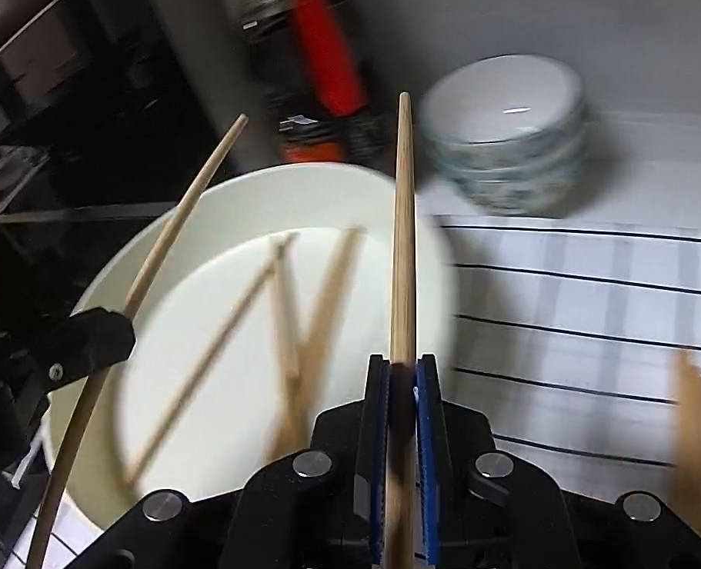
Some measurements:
Q: Which has more distance from the camera: point (239, 361) or point (676, 457)? Use a full sentence.
A: Comparing how far point (676, 457) and point (239, 361) are from the camera, the farther is point (239, 361).
Q: Is point (546, 88) more than 60 cm from where the picture was taken? Yes or no?
A: no
Q: I want to know how far point (685, 247) is from the camera. A rough figure will do. Use a full sentence.
A: The range from the camera to point (685, 247) is 25 cm.
Q: How far off is point (271, 383) from whoever took this picture? A rough figure will do. Use a full sentence.
A: Point (271, 383) has a depth from the camera of 29 cm.
Q: What distance is point (490, 201) from the camera at? A rough figure will do. Use a full sentence.
A: The scene depth at point (490, 201) is 32 cm.
